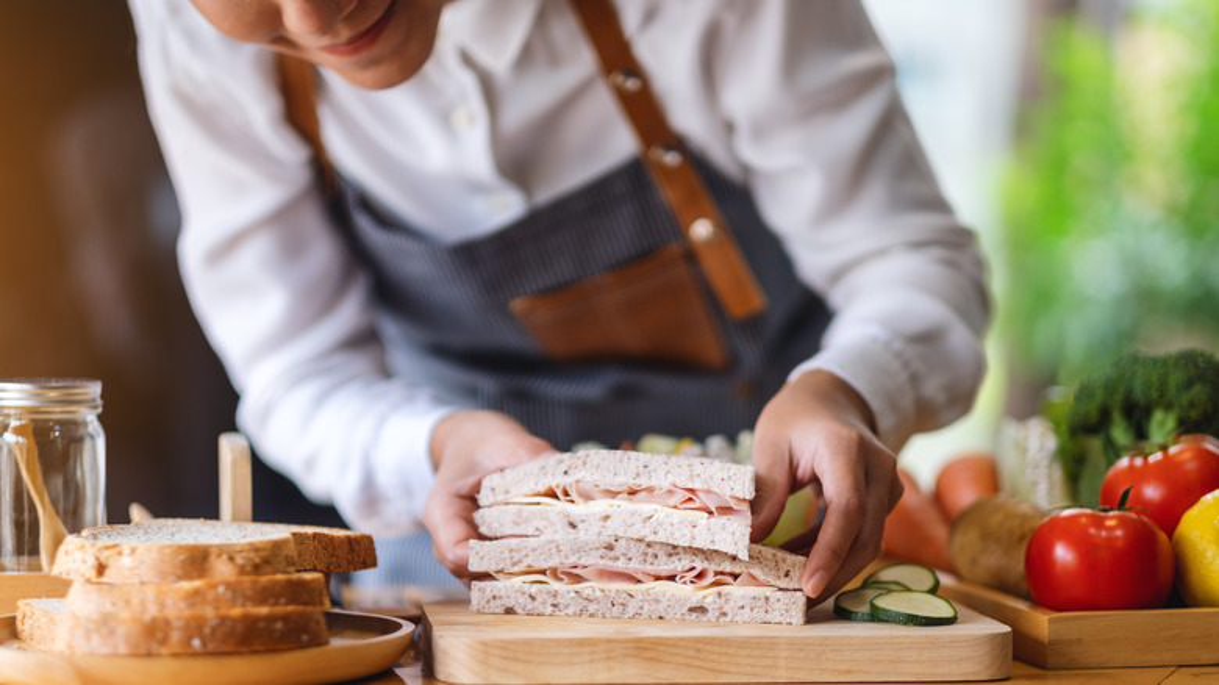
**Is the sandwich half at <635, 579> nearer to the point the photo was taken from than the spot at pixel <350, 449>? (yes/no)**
yes

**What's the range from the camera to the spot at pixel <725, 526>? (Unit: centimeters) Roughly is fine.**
About 71 centimeters from the camera.

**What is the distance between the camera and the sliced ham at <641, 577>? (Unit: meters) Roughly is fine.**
I'd say 0.73 meters.

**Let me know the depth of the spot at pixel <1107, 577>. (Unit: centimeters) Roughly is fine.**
Depth: 74 centimeters.

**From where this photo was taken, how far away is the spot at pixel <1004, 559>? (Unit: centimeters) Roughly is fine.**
Close to 81 centimeters.

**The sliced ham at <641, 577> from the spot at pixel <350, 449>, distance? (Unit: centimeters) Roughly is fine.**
Best guess: 25 centimeters.

